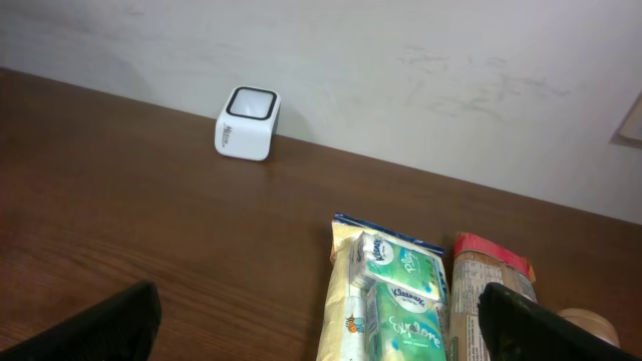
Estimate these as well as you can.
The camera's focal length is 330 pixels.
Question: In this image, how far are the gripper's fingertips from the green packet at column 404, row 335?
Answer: ~0.166 meters

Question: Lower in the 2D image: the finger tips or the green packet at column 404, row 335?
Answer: the green packet at column 404, row 335

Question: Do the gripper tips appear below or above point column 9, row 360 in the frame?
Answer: above

